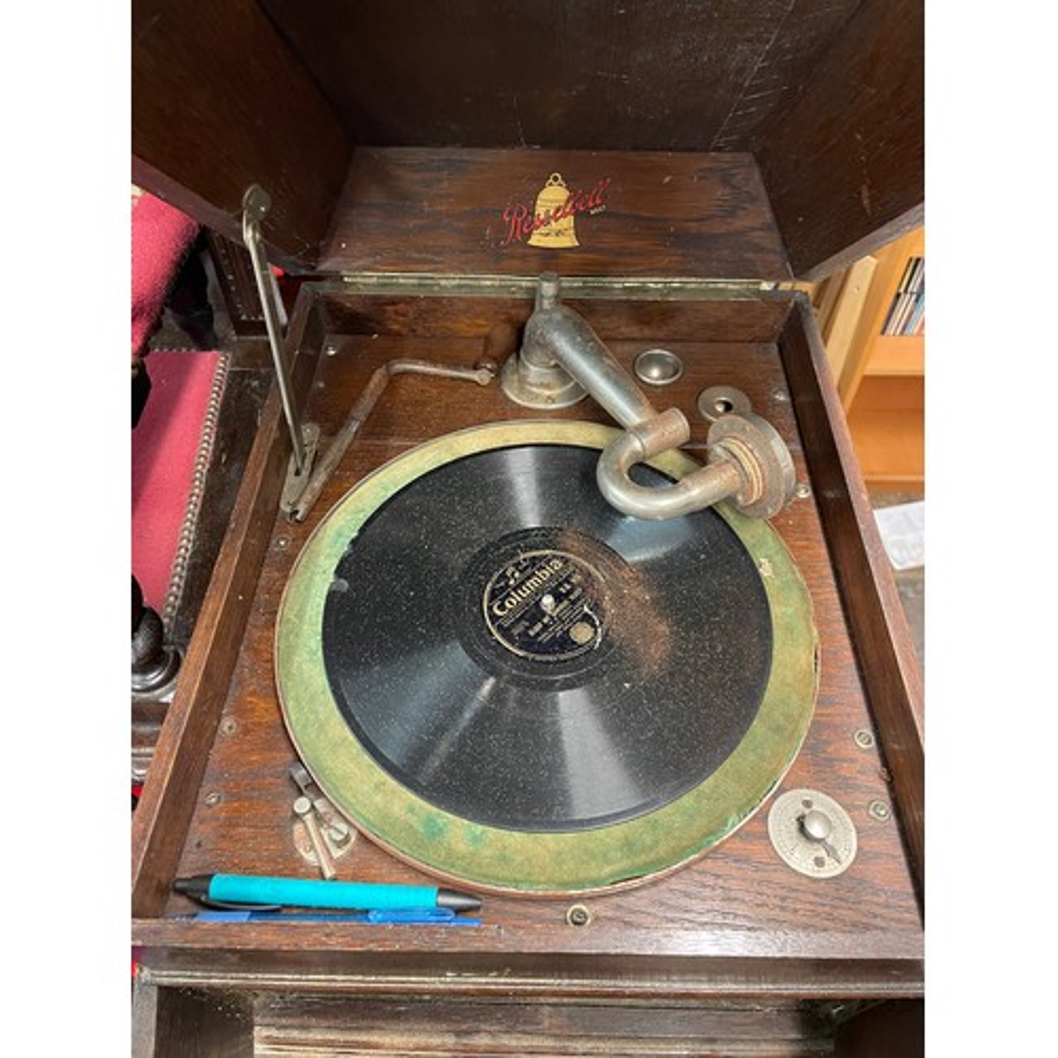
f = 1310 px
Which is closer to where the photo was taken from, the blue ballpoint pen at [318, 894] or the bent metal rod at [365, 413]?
blue ballpoint pen
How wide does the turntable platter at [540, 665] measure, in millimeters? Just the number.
291
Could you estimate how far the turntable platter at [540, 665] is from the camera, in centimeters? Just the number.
70.7
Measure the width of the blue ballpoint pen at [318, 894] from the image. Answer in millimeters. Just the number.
13
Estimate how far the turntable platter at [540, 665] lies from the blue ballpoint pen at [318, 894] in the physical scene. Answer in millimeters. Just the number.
168
